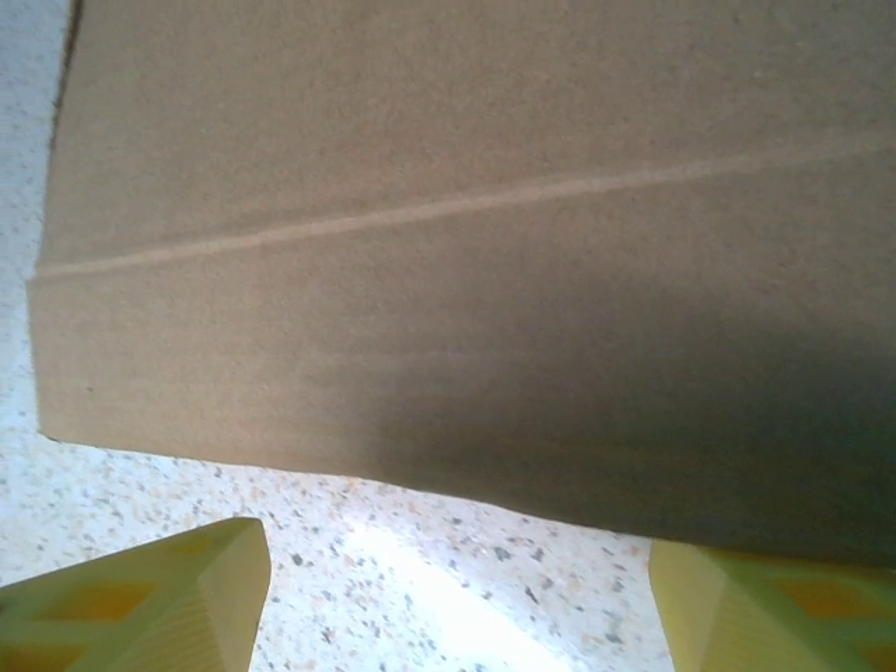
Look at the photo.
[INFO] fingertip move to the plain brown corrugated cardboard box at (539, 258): 1.2 cm right; 4.6 cm up; 1.4 cm forward
